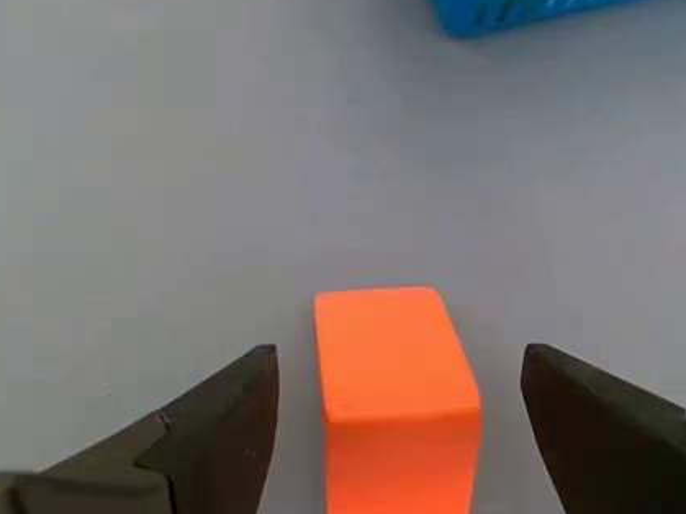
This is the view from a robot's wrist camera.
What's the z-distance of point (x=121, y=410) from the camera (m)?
0.122 meters.

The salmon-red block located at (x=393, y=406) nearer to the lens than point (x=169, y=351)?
Yes.

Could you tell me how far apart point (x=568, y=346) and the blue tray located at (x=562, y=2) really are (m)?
0.087 meters.

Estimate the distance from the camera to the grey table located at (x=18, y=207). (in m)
0.138 meters.

